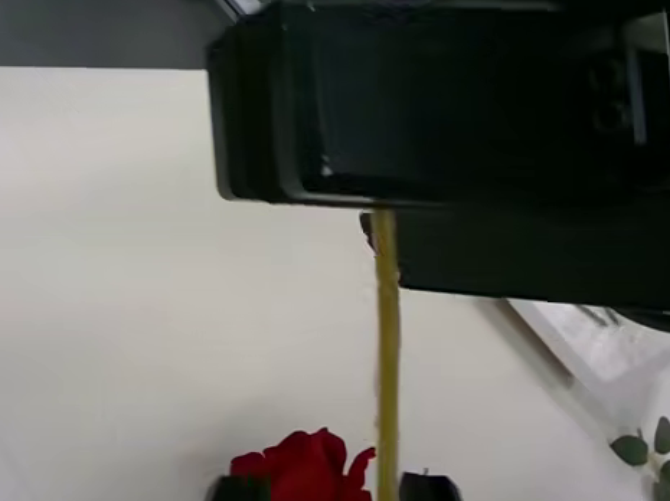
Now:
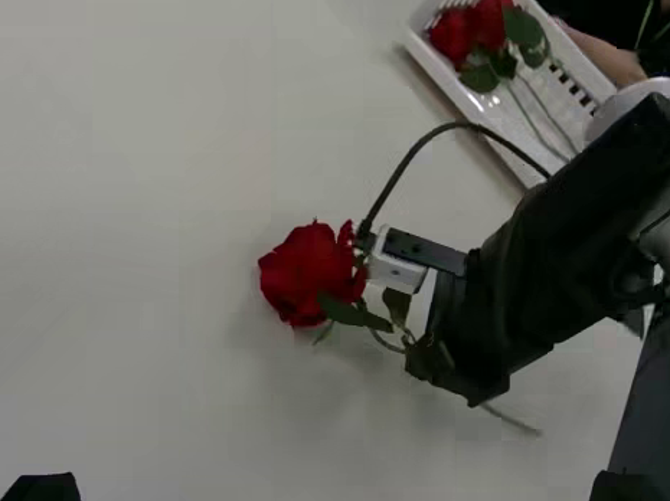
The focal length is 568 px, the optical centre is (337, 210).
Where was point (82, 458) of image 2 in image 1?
out of view
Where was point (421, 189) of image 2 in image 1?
[426, 368]
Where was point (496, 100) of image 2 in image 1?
hidden
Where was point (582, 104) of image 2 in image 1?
hidden
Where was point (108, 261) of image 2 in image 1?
out of view
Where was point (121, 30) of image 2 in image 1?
[28, 158]
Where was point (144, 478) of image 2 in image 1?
out of view
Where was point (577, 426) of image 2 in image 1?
out of view
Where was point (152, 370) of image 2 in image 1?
out of view
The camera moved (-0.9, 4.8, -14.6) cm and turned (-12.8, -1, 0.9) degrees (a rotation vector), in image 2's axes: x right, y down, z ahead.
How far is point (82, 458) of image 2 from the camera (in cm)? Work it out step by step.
In image 1: out of view, so can't triangulate
Depth by eye: about 32.1 cm
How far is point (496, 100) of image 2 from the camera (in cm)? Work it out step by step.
In image 1: hidden, so can't triangulate
Depth by eye: about 86.7 cm
